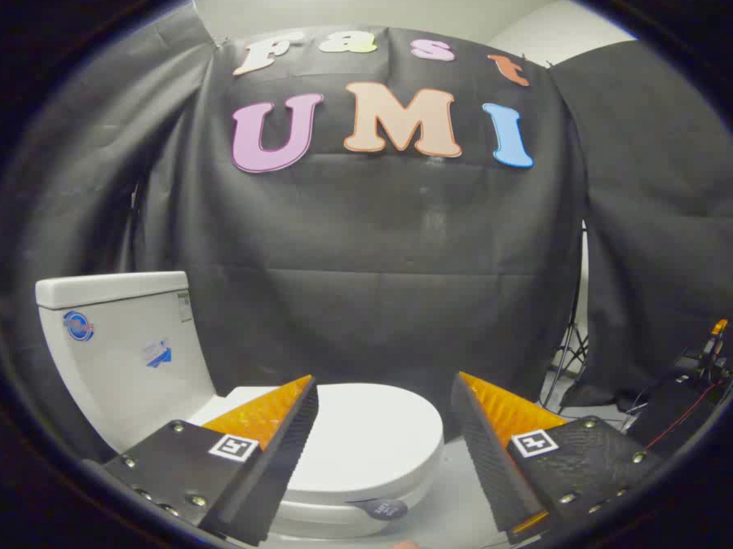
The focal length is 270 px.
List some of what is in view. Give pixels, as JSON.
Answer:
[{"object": "toilet tank", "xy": [121, 343]}, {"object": "white toilet lid", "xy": [368, 431]}]

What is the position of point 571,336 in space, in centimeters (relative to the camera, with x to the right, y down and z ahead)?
(88.9, 31.2, 89.0)

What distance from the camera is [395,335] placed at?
2.332ft

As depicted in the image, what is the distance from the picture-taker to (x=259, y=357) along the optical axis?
0.74 metres

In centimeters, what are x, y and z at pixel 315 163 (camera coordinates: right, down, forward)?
(-15.4, -37.0, 70.9)

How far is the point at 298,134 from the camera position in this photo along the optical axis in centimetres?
70.1

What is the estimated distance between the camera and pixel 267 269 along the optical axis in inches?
28.44

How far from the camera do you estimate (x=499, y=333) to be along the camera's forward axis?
708 mm

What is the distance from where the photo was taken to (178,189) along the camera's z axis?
0.69 meters

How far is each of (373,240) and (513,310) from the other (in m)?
0.48

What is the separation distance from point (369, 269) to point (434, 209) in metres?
0.26

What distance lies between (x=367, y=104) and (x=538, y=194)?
642 mm

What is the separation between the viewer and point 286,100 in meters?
0.69

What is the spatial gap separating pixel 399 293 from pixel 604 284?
88.9 centimetres

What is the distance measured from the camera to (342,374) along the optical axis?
72.6 centimetres
